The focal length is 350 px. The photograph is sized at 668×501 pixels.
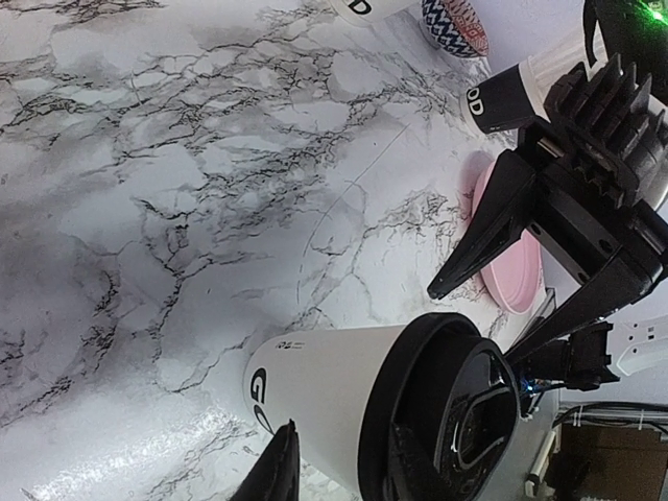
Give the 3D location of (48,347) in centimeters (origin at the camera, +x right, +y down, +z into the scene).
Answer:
(-13.5, 4.1, 12.0)

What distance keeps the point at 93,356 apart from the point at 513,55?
75.1cm

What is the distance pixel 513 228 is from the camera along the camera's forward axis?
17.2cm

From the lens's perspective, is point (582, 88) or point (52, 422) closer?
point (582, 88)

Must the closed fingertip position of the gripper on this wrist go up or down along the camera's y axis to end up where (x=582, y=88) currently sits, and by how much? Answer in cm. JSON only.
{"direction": "up", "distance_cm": 9.6}

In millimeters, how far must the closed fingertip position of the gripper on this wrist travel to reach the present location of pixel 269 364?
83

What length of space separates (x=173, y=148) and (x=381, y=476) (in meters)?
0.182

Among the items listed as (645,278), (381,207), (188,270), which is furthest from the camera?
(381,207)

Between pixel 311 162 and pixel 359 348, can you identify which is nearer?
pixel 359 348

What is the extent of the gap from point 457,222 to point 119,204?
316mm

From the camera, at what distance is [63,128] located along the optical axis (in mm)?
131

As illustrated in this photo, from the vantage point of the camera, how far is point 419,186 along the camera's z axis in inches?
12.53

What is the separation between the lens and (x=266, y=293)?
0.667ft

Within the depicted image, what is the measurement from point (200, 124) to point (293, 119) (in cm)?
6.9

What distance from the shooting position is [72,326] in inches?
5.11

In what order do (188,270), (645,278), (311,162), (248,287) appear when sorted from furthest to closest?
(311,162) > (248,287) > (188,270) > (645,278)

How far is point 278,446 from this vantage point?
0.079m

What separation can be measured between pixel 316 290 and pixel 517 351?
0.429 ft

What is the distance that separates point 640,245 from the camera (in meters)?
0.111

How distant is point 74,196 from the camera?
13.5cm

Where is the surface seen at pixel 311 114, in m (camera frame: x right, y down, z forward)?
(-0.021, -0.104, 0.241)

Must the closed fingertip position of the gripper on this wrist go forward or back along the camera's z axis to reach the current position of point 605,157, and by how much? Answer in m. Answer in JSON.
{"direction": "back", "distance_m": 0.020}

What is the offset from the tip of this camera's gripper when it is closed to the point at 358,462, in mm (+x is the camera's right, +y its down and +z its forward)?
(4, 9, 2)

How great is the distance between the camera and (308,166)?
0.767 ft

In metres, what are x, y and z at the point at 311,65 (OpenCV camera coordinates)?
(-0.023, -0.149, 0.246)

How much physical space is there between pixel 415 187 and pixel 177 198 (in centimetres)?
21.4

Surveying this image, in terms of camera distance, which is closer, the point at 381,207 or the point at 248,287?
the point at 248,287
